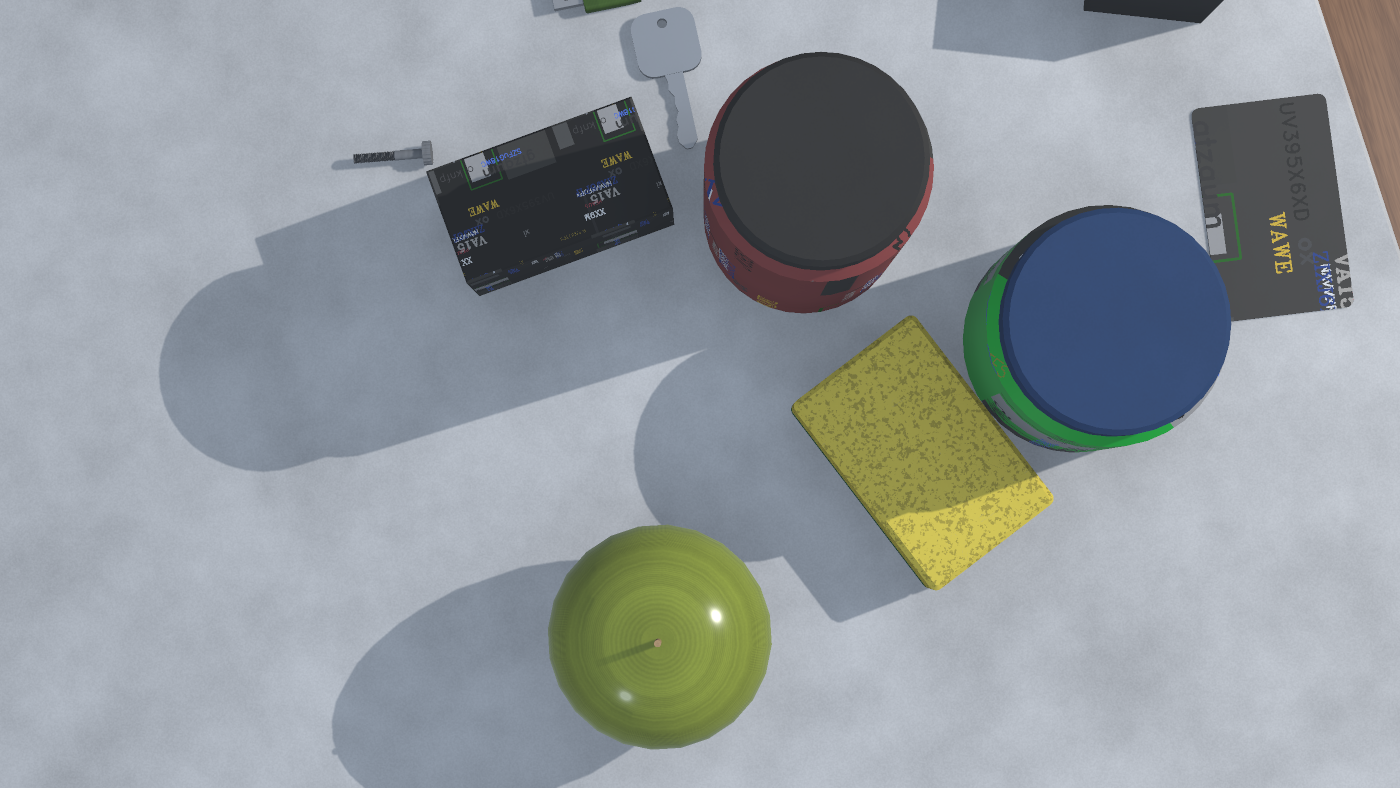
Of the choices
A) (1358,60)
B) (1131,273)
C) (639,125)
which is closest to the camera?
(1131,273)

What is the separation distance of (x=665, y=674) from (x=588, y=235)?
166mm

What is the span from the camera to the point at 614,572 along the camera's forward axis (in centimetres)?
81.6

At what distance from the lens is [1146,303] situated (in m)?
0.790

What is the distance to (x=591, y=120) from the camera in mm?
842

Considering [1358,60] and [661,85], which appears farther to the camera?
[1358,60]

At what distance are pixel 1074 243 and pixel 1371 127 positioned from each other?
0.981 m

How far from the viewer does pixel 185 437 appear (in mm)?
886

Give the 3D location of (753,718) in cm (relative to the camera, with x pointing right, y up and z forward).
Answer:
(2.1, -12.7, 88.0)

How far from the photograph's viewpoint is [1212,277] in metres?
0.790

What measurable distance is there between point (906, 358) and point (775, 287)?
0.078 m

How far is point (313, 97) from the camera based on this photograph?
89.3 cm

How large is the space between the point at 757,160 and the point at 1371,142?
41.89 inches

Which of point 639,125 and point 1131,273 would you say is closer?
point 1131,273

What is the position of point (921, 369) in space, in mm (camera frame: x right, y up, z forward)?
(85, 9, 858)

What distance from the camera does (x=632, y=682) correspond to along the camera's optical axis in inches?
31.74

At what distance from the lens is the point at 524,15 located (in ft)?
2.936

